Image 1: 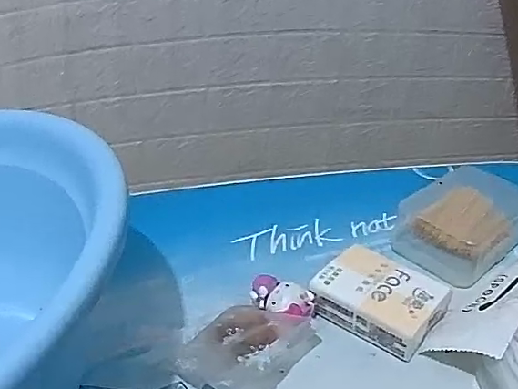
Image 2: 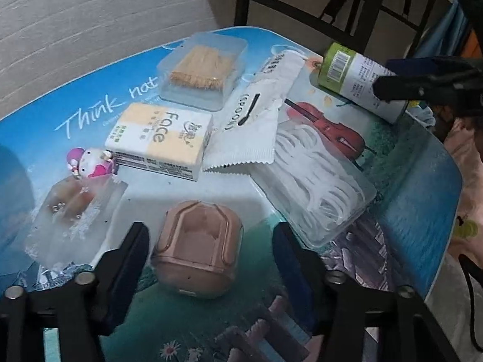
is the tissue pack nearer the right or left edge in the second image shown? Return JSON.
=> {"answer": "left"}
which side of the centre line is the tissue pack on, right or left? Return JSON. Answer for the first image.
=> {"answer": "right"}
